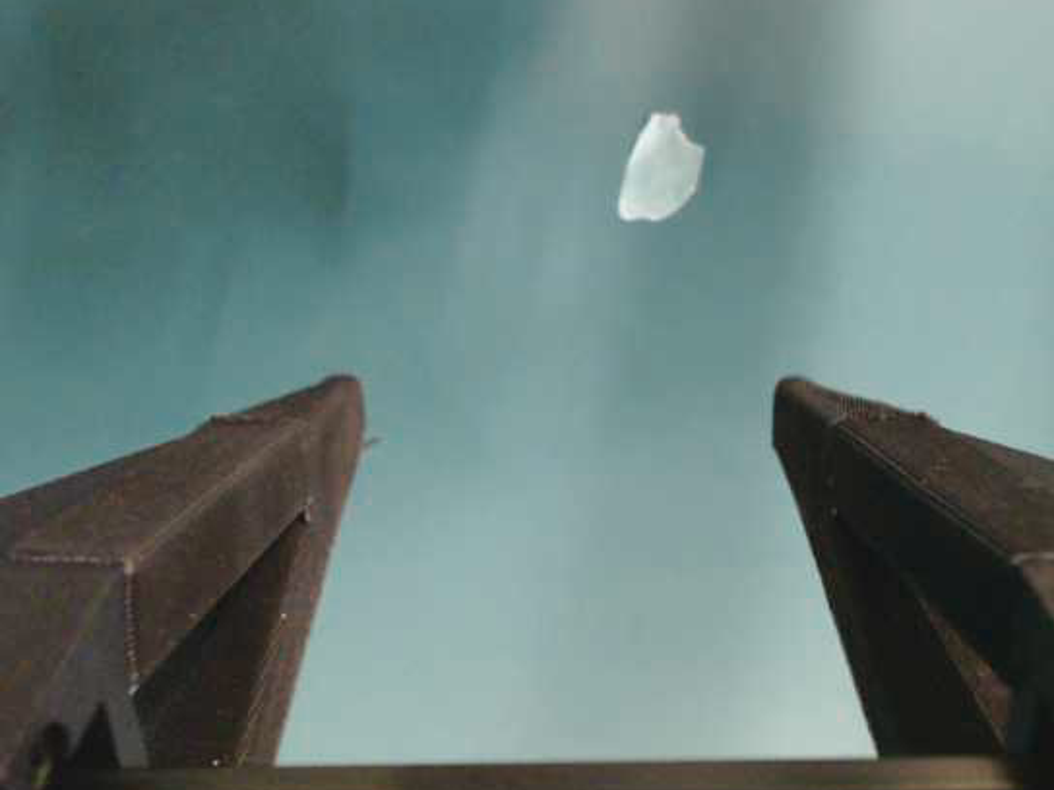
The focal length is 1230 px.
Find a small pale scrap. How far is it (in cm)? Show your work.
Location: (665, 161)
Edge pixels: (652, 219), (675, 115)
Size in pixels = sqrt((675 - 652)**2 + (219 - 115)**2) = 107 px
Real size ~ 1.7 cm
Distance from the camera = focal length * real size / size in pixels = 1230 * 1.7 / 107 = 19.5 cm
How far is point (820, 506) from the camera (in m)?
0.150
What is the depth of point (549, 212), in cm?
19.7
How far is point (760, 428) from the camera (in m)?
0.201
